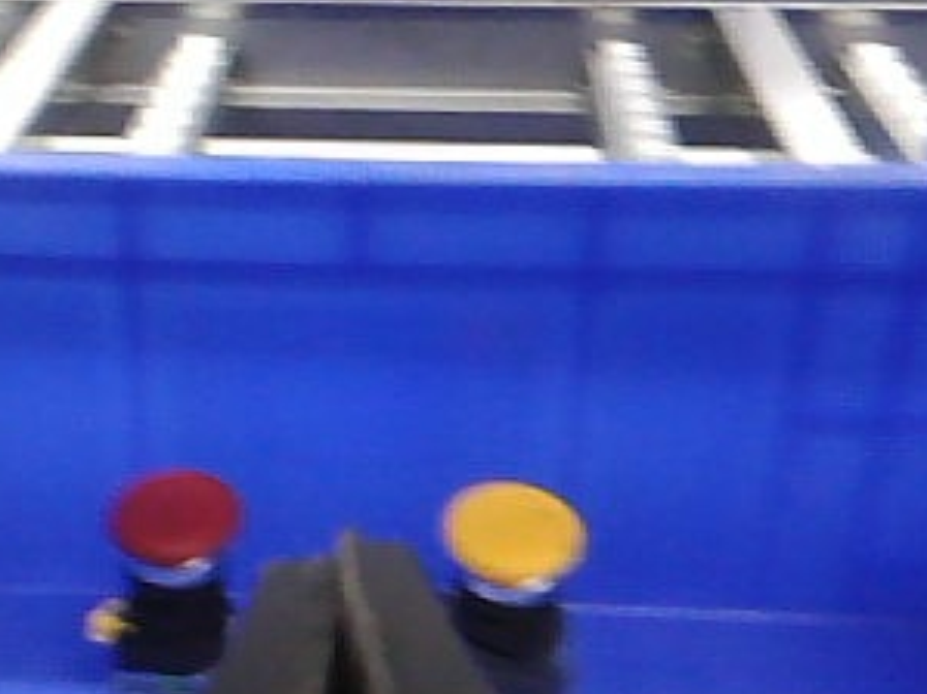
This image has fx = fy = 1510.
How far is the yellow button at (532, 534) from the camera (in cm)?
41.0
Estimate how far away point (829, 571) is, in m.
0.477
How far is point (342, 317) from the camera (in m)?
0.449
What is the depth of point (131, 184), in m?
0.435
